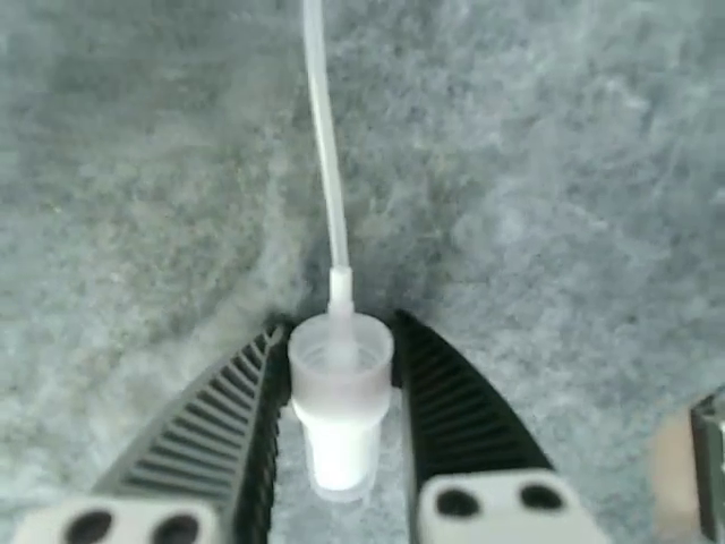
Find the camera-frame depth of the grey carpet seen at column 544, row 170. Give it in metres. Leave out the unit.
0.122
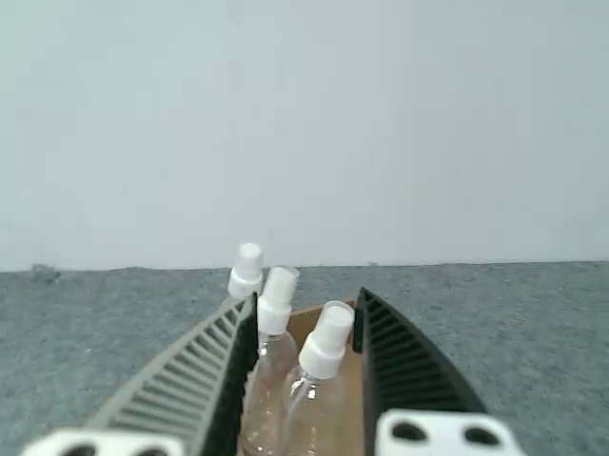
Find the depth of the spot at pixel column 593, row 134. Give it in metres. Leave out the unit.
0.566
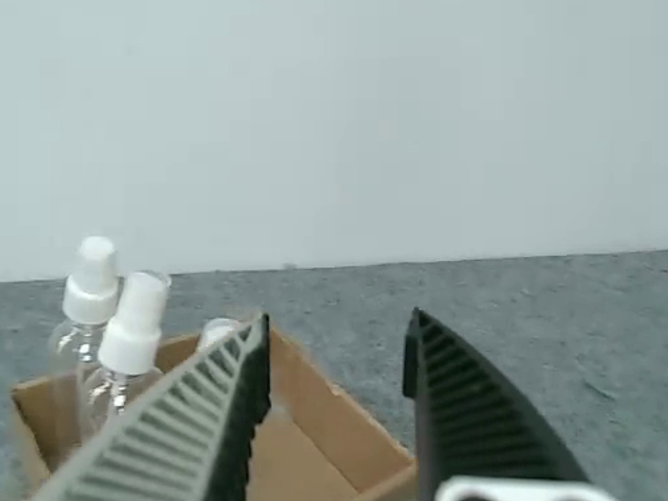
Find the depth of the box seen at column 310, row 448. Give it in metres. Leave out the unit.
0.380
